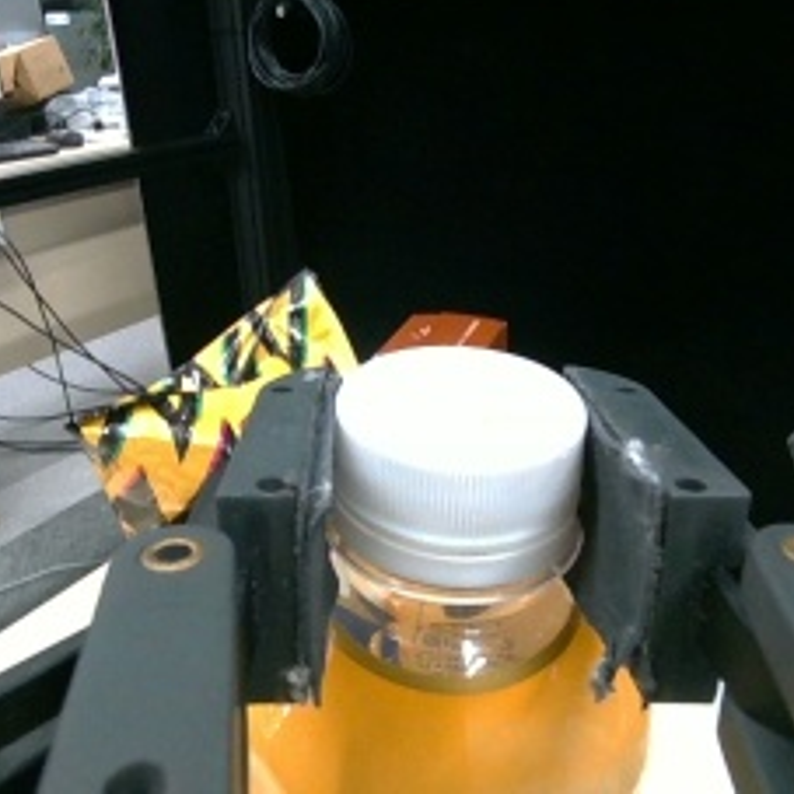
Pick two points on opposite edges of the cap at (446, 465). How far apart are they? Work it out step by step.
Real size ≈ 2.7 cm
Edge pixels: (337, 461), (578, 472)
Size in pixels = sqrt((578 - 337)^2 + (472 - 461)^2) = 241 px
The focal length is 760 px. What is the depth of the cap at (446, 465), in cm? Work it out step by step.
Depth = focal length * real size / size in pixels = 760 * 2.7 / 241 = 8.5 cm
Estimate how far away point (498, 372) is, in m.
0.100
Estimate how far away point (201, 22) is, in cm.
123.6
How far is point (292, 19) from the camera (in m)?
1.191
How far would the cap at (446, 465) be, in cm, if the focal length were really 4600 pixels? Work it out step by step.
Depth = focal length * real size / size in pixels = 4600 * 2.7 / 241 = 51.5 cm
